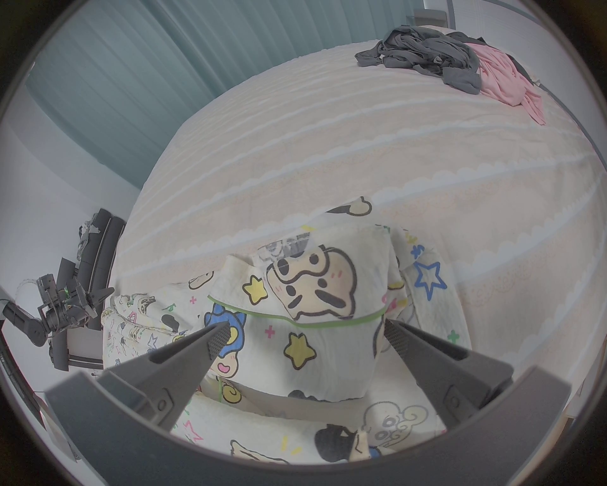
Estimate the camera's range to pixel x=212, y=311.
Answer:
Around 0.117 m
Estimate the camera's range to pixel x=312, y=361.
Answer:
Around 0.085 m
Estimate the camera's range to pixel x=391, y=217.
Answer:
Around 0.120 m
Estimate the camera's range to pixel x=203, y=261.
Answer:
Around 0.176 m
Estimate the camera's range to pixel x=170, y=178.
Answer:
Around 0.362 m
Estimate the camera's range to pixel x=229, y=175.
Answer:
Around 0.228 m
